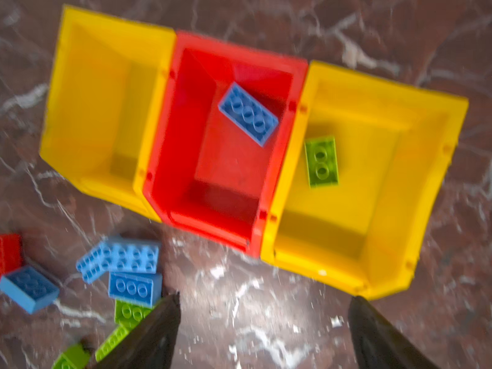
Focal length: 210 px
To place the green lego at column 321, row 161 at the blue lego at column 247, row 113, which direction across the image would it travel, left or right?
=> left
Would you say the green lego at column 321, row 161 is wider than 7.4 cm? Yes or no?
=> no
